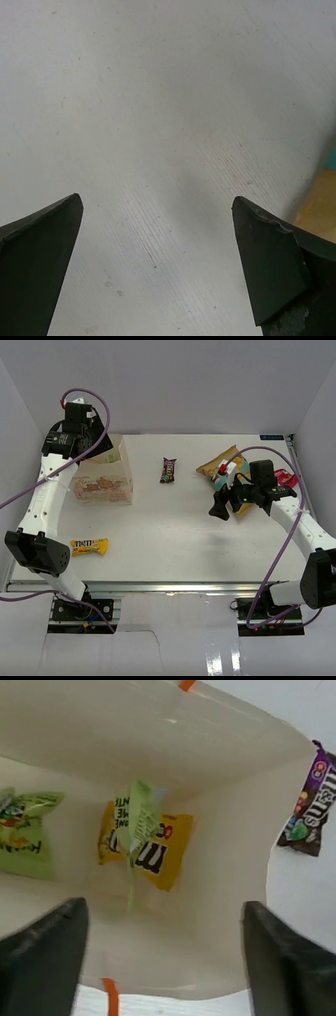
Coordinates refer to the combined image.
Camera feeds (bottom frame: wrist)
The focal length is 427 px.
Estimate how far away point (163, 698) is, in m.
0.203
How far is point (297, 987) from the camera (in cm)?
7.9
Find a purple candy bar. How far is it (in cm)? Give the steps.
Position in the image: (317, 801)
Opposite edges: (299, 851), (333, 755)
Apparent size = sqrt((333 - 299)**2 + (851 - 755)**2) = 102 px
Real size ~ 11.2 cm
Distance from the camera = focal length * real size / apparent size = 427 * 11.2 / 102 = 46.9 cm
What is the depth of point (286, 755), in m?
0.209
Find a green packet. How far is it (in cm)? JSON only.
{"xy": [8, 831], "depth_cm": 39.7}
